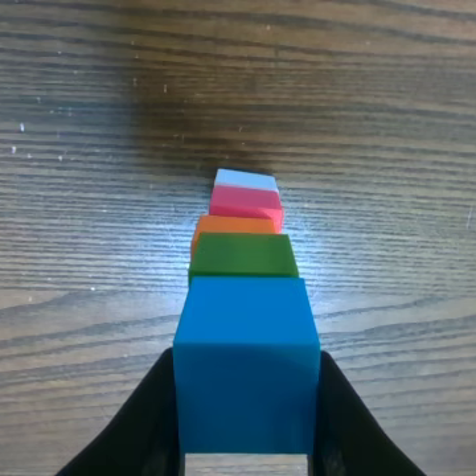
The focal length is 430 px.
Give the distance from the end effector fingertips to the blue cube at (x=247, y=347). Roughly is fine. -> 3 cm
